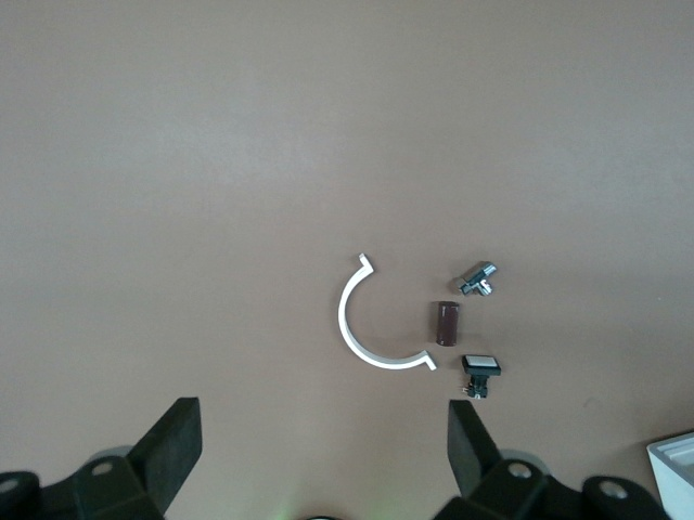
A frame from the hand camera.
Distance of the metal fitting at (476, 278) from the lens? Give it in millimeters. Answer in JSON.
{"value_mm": 595}
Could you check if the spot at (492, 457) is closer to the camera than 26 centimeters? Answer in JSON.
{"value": true}
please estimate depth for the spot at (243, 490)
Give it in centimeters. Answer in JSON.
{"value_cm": 68.3}
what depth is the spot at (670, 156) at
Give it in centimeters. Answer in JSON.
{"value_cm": 57.7}
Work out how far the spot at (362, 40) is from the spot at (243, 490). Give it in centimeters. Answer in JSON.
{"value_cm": 71.2}
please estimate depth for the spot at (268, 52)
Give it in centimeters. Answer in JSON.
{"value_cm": 57.8}
